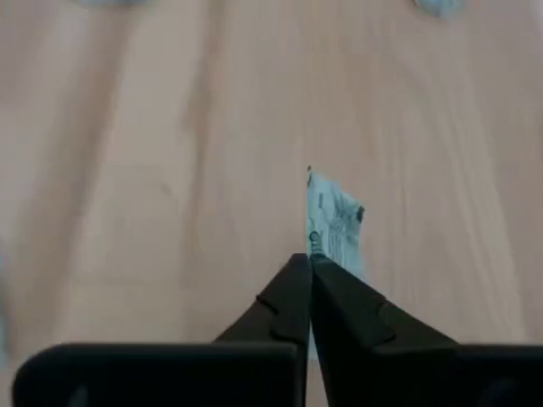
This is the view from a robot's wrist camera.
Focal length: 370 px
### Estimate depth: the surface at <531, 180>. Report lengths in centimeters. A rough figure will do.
17 centimeters or so.

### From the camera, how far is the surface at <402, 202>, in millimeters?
166 millimeters, roughly.

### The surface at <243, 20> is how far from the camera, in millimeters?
It's about 201 millimeters away.

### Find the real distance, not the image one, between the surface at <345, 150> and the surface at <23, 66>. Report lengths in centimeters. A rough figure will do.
Close to 16 centimeters.

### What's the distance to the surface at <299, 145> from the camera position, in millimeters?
Estimated at 173 millimeters.

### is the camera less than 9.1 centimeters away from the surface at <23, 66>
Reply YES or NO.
NO

